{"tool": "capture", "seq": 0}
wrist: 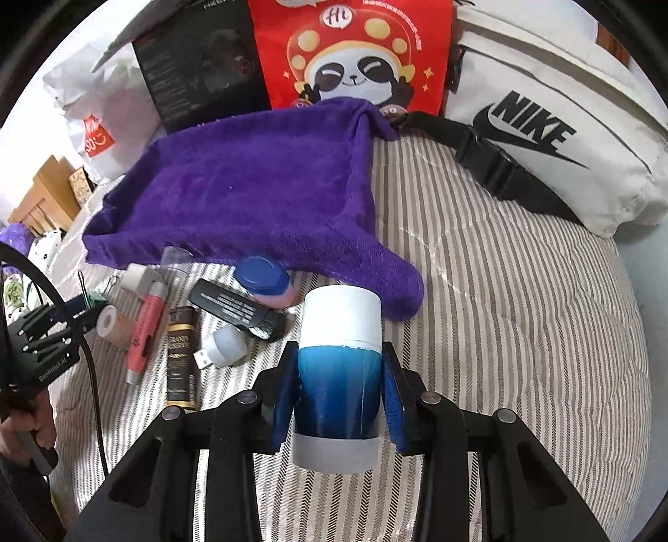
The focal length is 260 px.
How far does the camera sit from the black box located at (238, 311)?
15.9 centimeters
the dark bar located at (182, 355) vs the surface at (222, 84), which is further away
the surface at (222, 84)
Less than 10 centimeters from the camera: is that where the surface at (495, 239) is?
nope
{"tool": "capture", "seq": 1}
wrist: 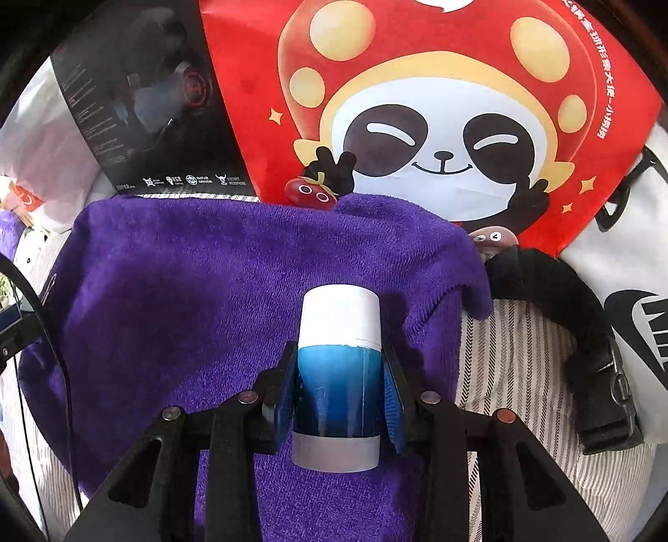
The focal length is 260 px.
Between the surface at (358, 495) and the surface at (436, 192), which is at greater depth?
the surface at (436, 192)
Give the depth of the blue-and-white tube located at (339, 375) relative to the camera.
9.1 centimeters
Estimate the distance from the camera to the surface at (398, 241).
11.6 centimeters
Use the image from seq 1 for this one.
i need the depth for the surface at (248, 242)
14.2 centimeters
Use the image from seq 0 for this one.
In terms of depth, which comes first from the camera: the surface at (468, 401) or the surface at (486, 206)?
the surface at (468, 401)
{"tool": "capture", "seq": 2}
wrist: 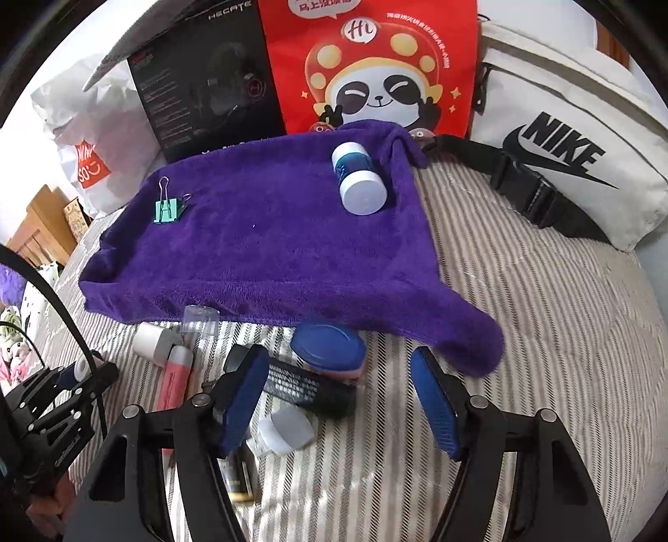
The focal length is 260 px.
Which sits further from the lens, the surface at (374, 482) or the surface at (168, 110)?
the surface at (168, 110)
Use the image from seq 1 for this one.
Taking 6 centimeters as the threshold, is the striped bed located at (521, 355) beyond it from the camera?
yep
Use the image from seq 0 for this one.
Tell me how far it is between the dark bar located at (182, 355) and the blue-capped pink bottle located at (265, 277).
8.3 centimeters
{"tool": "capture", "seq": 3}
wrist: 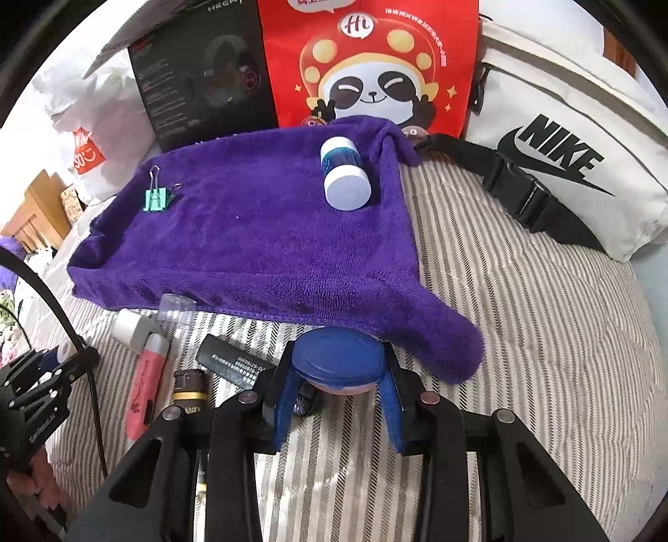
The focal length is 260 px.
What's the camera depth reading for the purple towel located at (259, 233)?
19.6 centimeters
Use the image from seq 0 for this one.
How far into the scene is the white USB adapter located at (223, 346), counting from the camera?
13.9 centimeters
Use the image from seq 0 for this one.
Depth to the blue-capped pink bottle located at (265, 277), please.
14.3 centimeters
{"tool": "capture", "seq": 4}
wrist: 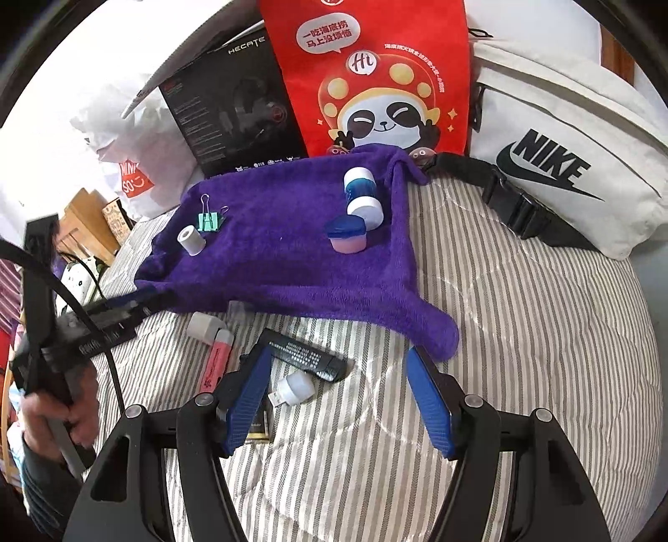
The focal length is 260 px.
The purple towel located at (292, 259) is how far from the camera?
26.4 centimeters
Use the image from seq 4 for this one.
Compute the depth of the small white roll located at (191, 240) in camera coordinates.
29.1 centimeters
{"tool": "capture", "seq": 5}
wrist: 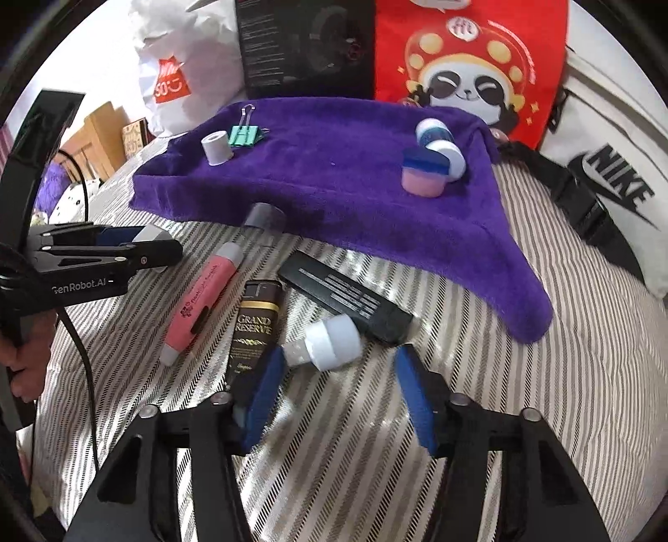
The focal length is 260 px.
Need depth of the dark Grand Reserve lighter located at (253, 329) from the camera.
12.5 centimeters
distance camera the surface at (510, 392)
10.6 centimeters
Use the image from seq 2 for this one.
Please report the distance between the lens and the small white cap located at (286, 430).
10.8 centimeters
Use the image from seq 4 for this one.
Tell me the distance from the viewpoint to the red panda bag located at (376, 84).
23.3 centimeters
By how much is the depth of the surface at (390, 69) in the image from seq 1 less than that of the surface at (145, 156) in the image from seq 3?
21.8 centimeters
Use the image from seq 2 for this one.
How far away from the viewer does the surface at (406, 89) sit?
21.4 centimeters
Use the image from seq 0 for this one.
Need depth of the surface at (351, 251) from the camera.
14.9 centimeters
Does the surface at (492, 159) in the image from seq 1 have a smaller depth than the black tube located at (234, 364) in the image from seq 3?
yep
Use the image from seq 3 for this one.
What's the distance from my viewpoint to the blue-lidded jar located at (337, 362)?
9.1 centimeters
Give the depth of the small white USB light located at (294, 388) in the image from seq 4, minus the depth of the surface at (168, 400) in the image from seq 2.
4.8 centimeters
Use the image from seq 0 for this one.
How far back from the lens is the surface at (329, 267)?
16.8 centimeters
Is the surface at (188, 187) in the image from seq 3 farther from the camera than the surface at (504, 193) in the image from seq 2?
yep
